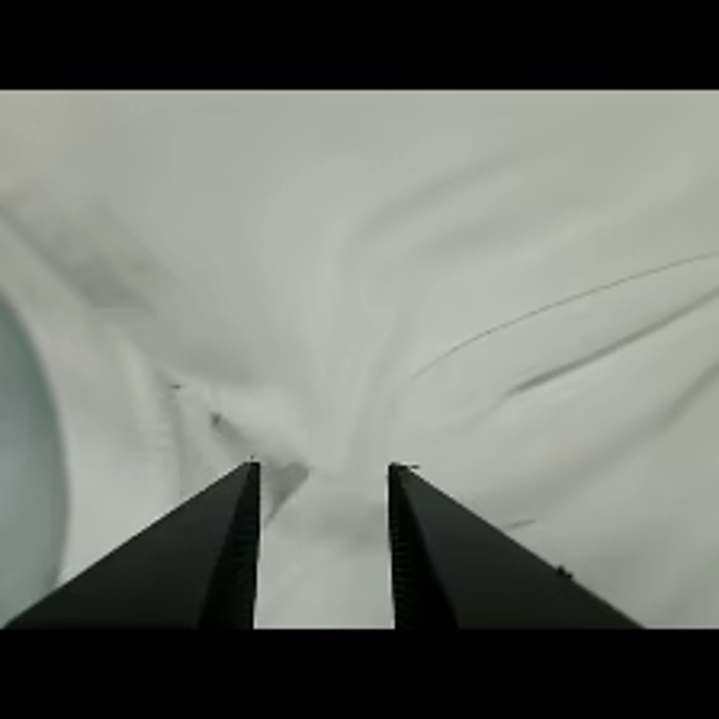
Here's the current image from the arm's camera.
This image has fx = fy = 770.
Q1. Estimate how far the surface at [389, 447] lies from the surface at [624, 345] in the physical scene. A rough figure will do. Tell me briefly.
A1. Estimated: 0.09 m.

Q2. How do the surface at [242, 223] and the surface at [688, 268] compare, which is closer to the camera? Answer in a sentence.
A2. It's the surface at [242, 223].

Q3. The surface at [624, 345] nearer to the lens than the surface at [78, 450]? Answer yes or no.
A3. No.

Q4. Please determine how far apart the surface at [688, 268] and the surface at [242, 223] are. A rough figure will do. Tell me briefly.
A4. ~0.15 m

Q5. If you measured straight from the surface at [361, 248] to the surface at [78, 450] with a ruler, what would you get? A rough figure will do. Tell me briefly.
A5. About 0.10 m apart.

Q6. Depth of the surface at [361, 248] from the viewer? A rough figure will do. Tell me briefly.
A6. Close to 0.22 m.

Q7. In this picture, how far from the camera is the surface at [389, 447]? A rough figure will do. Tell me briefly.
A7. 0.24 m.

